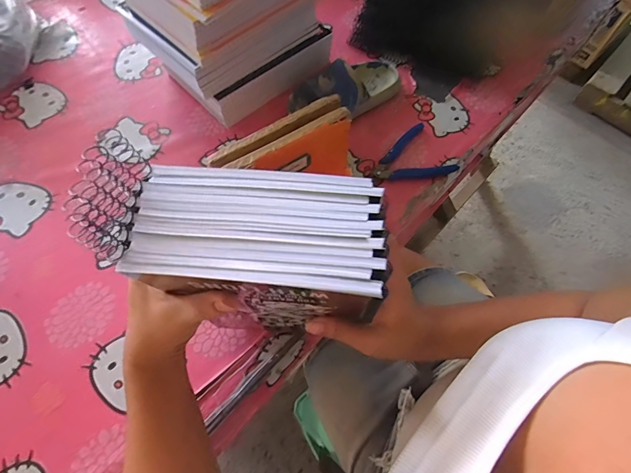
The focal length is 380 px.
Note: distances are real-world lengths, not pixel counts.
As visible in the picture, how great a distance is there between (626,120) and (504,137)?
1.787 feet

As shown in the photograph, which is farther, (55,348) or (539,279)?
(539,279)

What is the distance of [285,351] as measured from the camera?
1.320ft

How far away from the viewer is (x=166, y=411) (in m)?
0.302

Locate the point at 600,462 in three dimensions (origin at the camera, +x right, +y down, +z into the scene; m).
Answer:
(0.135, 0.107, 0.172)

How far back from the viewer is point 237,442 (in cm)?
110.6

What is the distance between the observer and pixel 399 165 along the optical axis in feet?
1.607

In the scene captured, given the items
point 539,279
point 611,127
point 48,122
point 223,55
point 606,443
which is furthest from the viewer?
point 611,127

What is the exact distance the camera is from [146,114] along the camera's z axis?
1.775 ft

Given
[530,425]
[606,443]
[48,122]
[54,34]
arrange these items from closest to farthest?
[606,443]
[530,425]
[48,122]
[54,34]

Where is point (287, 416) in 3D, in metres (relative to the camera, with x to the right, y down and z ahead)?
(-0.078, 0.538, 1.182)

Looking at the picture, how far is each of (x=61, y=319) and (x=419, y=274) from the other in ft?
1.577

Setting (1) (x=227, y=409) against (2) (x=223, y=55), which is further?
(2) (x=223, y=55)

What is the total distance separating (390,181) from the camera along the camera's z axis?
47.4 cm

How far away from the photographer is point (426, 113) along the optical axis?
1.739 feet

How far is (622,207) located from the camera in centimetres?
138.3

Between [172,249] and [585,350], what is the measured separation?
253 millimetres

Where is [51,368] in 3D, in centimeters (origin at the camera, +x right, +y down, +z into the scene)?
(-25.8, 12.8, 40.7)

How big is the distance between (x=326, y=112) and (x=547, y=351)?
0.296m

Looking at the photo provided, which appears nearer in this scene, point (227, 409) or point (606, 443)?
point (606, 443)

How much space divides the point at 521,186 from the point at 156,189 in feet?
5.109

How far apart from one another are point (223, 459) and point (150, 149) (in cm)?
91.5

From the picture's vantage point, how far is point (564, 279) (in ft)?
4.195
